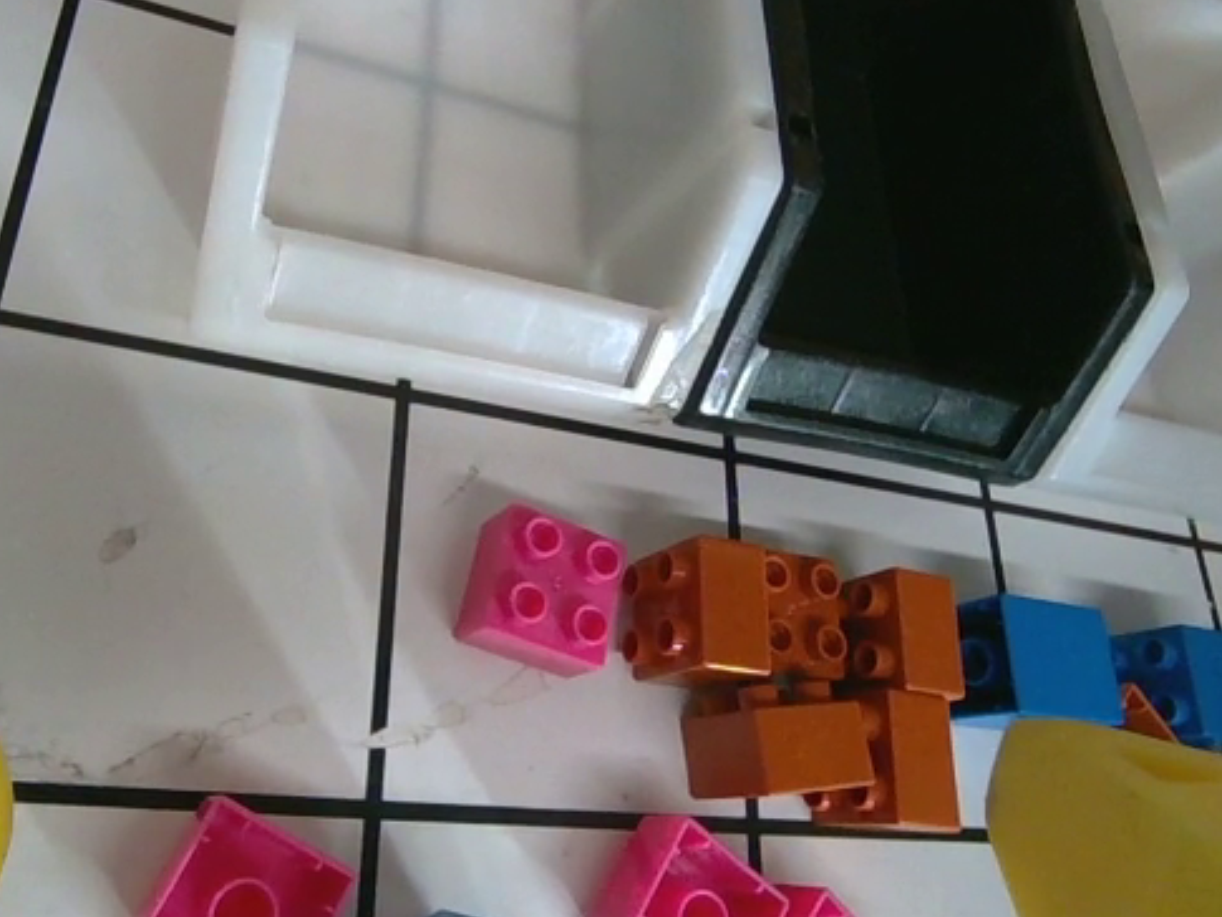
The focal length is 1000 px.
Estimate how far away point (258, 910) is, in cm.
18.5
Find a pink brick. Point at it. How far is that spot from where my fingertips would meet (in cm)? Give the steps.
Where the fingertips would meet: pixel (496, 766), depth: about 9.4 cm
Pink brick: pixel (542, 585), depth: about 23.2 cm
Ahead = object depth - fingertip depth = 23.2 - 9.4 = 13.8 cm
Right of the fingertips: about 1.3 cm
Down from the fingertips: about 0.8 cm
Total distance = sqrt(ahead^2 + right^2 + down^2) = sqrt(13.8^2 + 1.3^2 + 0.8^2) = 13.9 cm
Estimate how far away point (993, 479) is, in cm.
29.2
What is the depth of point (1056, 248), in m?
0.286
